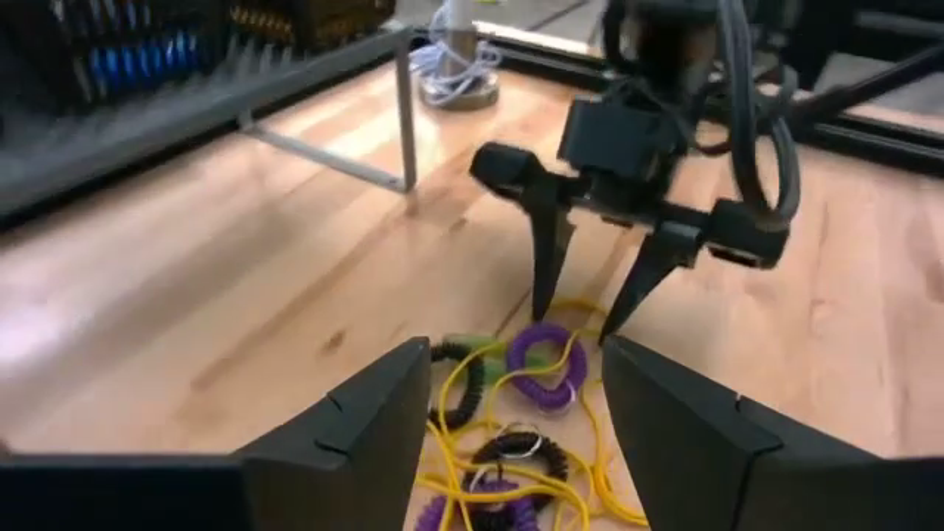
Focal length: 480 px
- In the frame, are the jaws right or left of the purple coil seen at (552, 398)?
= left
- gripper right or left of the black coil seen at (447, 351)?
= right
